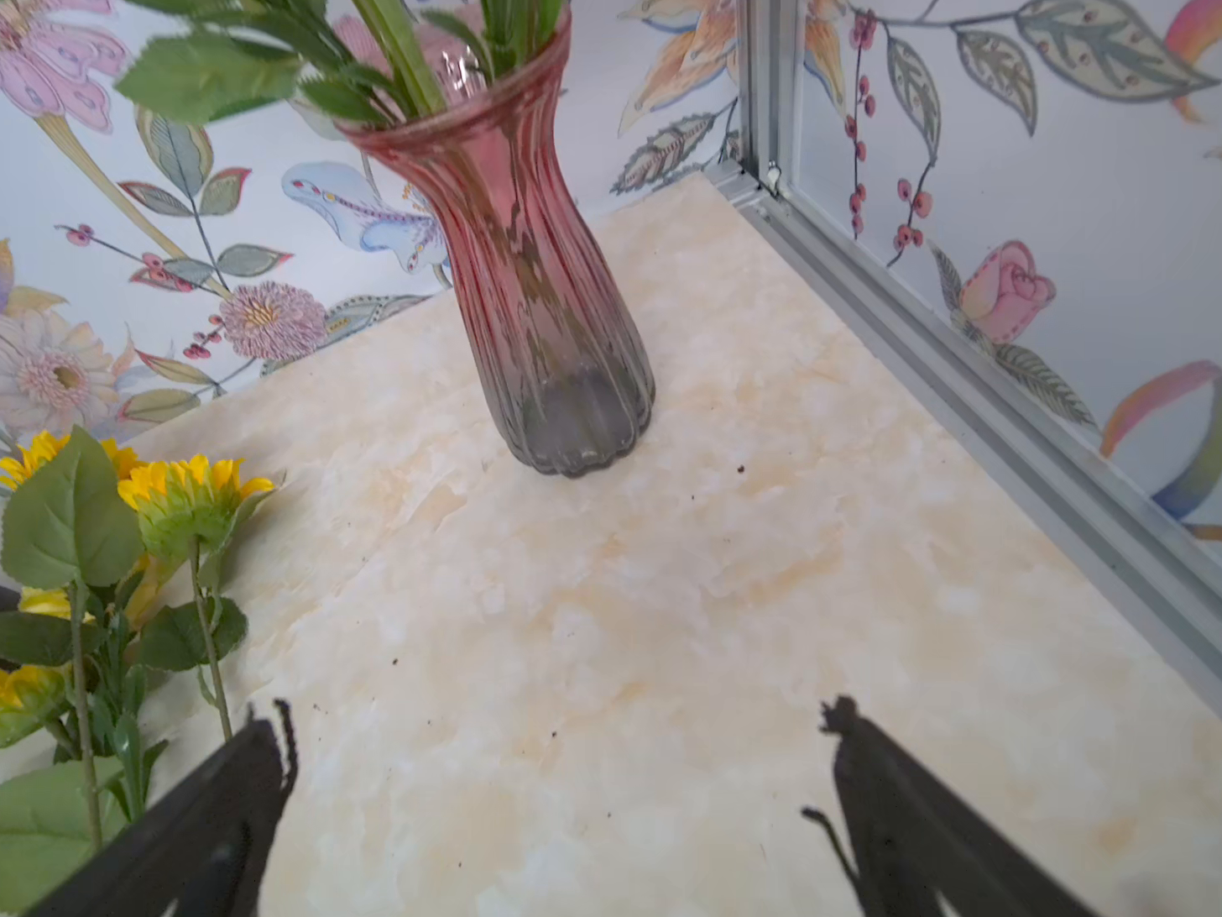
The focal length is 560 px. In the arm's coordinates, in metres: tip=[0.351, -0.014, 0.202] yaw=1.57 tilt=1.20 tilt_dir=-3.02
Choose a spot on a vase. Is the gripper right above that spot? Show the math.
Vase: pixel (544, 305)
Spot straight below the gripper: (694, 881)
Offset right in the picture ≈ -0.025 m
Offset up in the picture ≈ 0.197 m
Picture right, in the arm's axes = (cos(yaw), sin(yaw)) = (cos(1.57), sin(1.57)) = (0.001, 1.000)
Picture up, in the arm's axes = (-sin(yaw), cos(yaw)) = (-1.000, 0.001)
Move = offset right · picture right + offset up · picture up = -0.025 · (0.001, 1.000) + 0.197 · (-1.000, 0.001) = (-0.197, -0.025) m
Target = tip + move = (0.351, -0.014) + (-0.197, -0.025) = (0.154, -0.039) m
Distance to move = √((-0.197)² + (-0.025)²) = 0.199 m
Lined up (within 0.02 m)? 0.199 ≥ 0.02, so no
